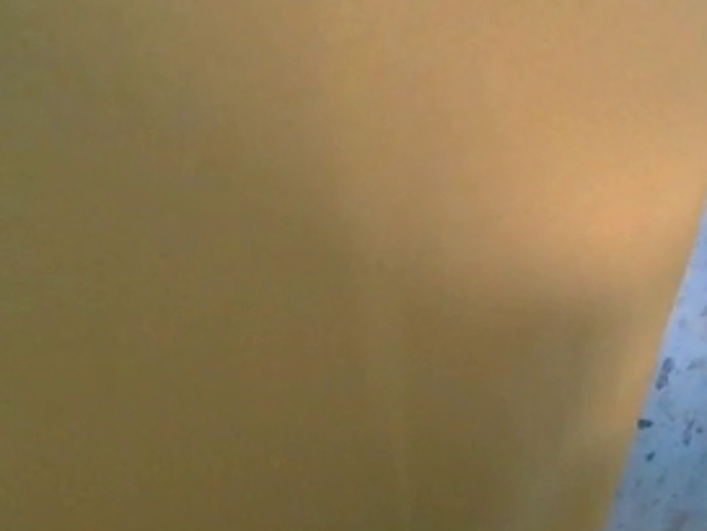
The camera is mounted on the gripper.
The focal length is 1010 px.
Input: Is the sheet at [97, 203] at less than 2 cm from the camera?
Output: no
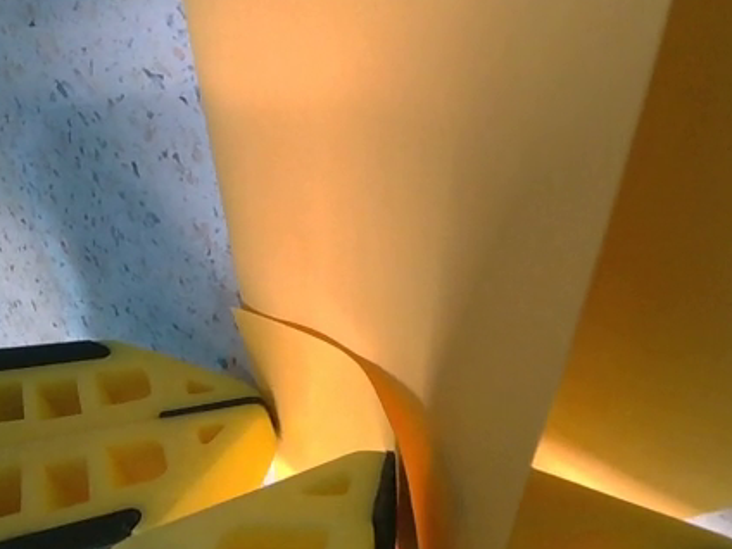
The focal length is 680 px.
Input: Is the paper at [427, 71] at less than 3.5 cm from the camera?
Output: no
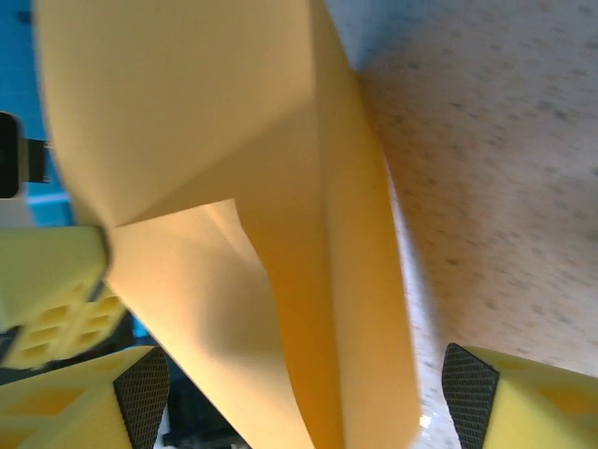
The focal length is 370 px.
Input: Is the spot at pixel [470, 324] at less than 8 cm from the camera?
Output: no
